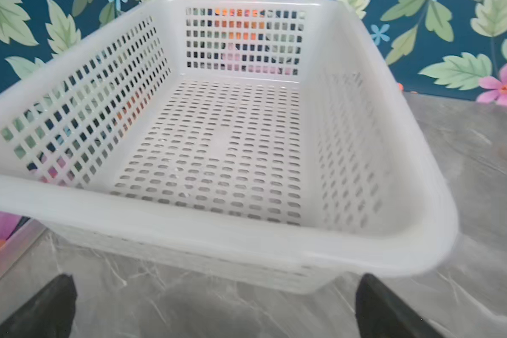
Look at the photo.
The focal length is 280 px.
fingertip distance (the white perforated basket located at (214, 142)) = 22.4 cm.
